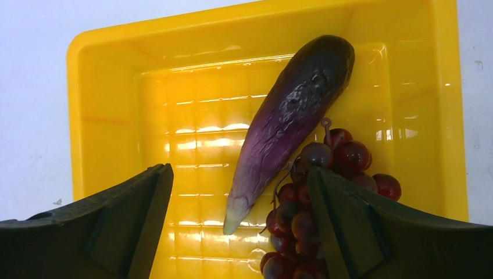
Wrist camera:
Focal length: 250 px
How far away is the eggplant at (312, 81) from the hand's fingertips? A rough figure will do. Tell me briefly.
Straight-line range from the fingertips to the eggplant: 7 centimeters.

